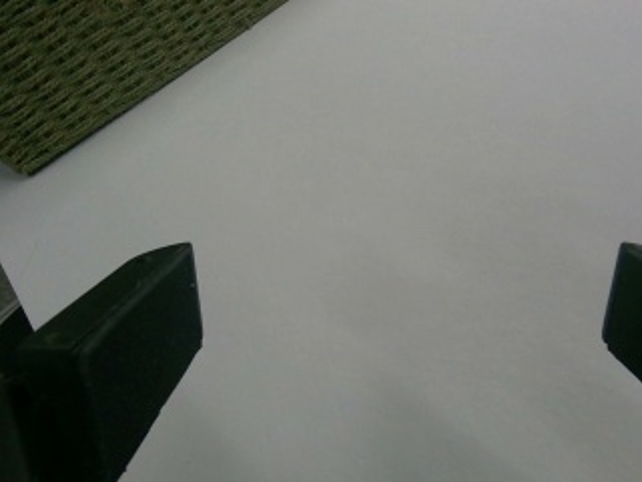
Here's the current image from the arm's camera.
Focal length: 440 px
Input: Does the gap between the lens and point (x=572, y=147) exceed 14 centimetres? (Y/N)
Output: Y.
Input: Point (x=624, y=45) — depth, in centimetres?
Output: 27.5 centimetres or so.
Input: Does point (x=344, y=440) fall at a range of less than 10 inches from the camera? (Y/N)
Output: Y.
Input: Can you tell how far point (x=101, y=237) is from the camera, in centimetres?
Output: Roughly 31.4 centimetres.
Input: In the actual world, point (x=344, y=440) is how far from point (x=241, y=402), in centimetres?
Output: I get 5.5 centimetres.
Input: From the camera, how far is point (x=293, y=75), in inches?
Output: Looks like 14.3 inches.
